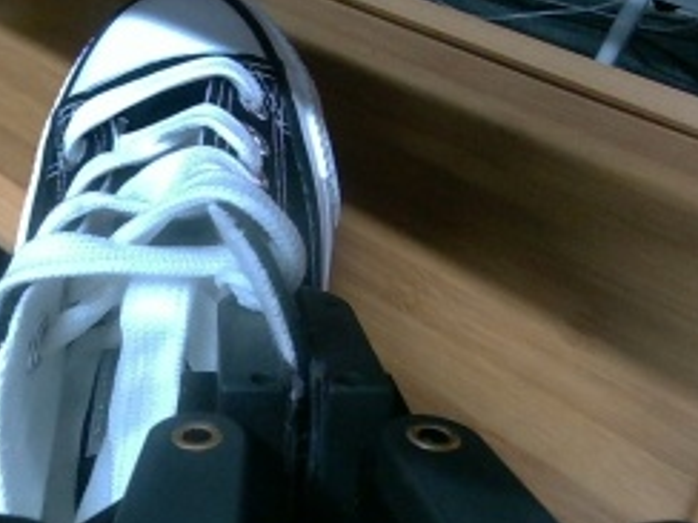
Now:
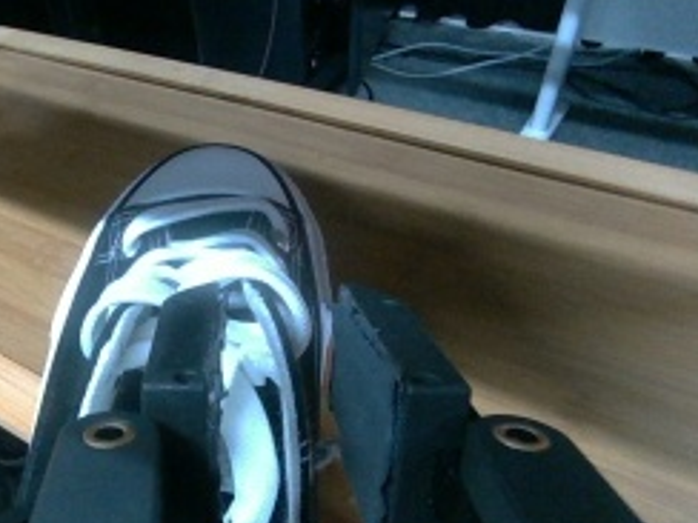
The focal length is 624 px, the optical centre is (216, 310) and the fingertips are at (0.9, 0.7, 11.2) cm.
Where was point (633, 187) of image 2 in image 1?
[691, 124]
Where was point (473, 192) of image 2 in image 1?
[525, 108]
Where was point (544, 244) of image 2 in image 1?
[585, 166]
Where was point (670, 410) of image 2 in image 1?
[680, 336]
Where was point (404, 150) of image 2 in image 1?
[462, 56]
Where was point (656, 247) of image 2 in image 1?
out of view
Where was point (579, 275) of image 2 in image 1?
[614, 200]
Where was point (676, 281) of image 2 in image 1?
out of view
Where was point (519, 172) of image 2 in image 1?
[575, 94]
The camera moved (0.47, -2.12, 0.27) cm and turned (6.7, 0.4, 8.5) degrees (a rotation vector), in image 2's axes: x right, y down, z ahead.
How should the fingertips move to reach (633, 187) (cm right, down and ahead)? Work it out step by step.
In image 1: (691, 124)
Lens distortion: small
With the camera's turn undone = (691, 124) rotated by (-6.7, -0.4, -8.5) degrees = (642, 137)
Parallax in y = 137 − 187 = -50 px
Pixels from centre = 137 − 310 = -173 px
Depth = (focal length × move down − pixels from centre × move ahead) ÷ parallax = (624 × (-2.12) − (-173) × 0.27) ÷ (-50) = (-1322.88 − (-46.71)) ÷ (-50) = -1276.17 ÷ (-50) = 25.5 cm
Right of the camera ≈ 17.3 cm
Down from the camera ≈ -5.1 cm
Offset = (right, down, depth) − fingertips = (17.3, -5.1, 25.5) − (0.9, 0.7, 11.2) = (16.4, -5.8, 14.3) cm
If I closed now, would that point be between the fingertips? no
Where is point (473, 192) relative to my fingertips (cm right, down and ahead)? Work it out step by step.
In image 1: (525, 108)
Lens distortion: small
With the camera's turn undone = (525, 108) rotated by (-6.7, -0.4, -8.5) degrees = (483, 145)
Parallax in y = 145 − 192 = -47 px
Pixels from centre = 145 − 310 = -165 px
Depth = (focal length × move down − pixels from centre × move ahead) ÷ parallax = (624 × (-2.12) − (-165) × 0.27) ÷ (-47) = (-1322.88 − (-44.55)) ÷ (-47) = -1278.33 ÷ (-47) = 27.2 cm
Right of the camera = (x − centre x) × depth ÷ focal length = (473 − 216) × 27.2 ÷ 624 = 11.2 cm
Down from the camera = (y − centre y) × depth ÷ focal length = (192 − 310) × 27.2 ÷ 624 = -5.1 cm
Offset = (right, down, depth) − fingertips = (11.2, -5.1, 27.2) − (0.9, 0.7, 11.2) = (10.3, -5.8, 16.0) cm
If I closed now, would that point be between the fingertips? no
